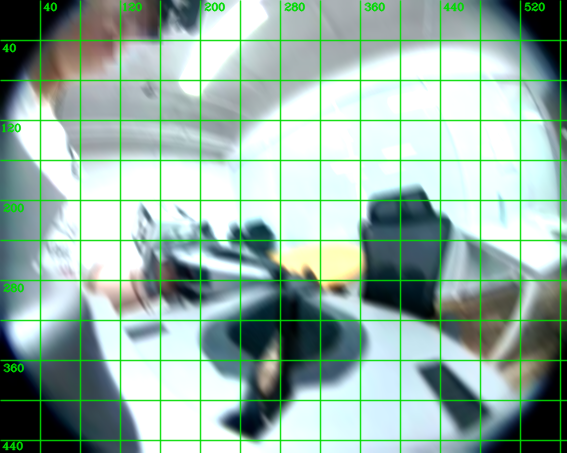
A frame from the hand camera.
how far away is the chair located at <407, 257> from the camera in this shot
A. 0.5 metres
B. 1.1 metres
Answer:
A. 0.5 metres
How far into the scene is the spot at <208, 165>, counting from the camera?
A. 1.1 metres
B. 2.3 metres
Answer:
B. 2.3 metres
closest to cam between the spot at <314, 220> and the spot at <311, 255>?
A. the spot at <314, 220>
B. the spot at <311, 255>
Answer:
B. the spot at <311, 255>
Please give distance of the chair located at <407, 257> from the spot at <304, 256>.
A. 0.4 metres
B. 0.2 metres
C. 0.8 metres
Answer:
C. 0.8 metres
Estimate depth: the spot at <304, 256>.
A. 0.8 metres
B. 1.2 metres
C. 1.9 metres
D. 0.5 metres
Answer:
B. 1.2 metres
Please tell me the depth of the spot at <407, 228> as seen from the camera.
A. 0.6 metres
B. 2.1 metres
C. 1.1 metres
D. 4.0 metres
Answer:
A. 0.6 metres
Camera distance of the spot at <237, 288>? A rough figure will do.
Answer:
0.1 metres
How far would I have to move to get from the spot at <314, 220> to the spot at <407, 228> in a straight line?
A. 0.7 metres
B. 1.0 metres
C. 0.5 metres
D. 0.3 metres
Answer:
B. 1.0 metres
